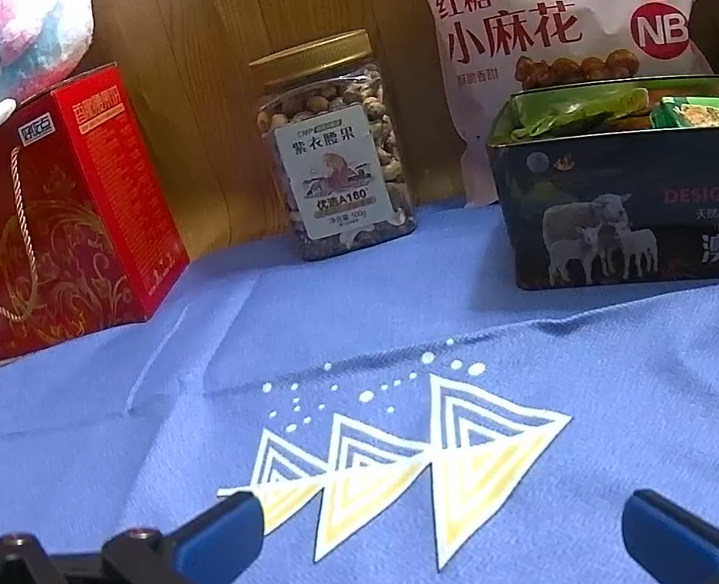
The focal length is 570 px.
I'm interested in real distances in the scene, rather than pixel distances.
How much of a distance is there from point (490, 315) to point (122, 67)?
400mm

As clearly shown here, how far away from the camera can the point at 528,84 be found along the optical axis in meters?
0.373

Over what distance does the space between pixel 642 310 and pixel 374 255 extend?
0.675ft

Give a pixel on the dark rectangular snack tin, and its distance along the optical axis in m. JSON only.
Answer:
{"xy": [683, 204], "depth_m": 0.246}

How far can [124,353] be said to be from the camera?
0.379 meters

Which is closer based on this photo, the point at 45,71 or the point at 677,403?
the point at 677,403

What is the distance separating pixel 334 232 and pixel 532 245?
0.558 feet

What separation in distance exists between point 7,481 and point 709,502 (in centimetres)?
36.7

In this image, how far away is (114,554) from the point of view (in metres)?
0.081

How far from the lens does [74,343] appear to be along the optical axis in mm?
420

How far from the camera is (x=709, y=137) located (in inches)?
8.82

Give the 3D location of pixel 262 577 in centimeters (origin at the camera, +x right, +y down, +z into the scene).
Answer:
(-3.9, 10.2, 18.9)

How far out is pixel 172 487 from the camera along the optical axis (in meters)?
0.239

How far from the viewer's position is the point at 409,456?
219 millimetres

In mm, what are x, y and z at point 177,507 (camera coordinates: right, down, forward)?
(-82, 90, 227)

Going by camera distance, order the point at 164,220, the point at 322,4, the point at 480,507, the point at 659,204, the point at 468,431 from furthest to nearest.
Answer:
the point at 164,220
the point at 322,4
the point at 659,204
the point at 468,431
the point at 480,507

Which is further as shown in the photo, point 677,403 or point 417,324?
point 417,324

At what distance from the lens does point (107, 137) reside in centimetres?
40.9
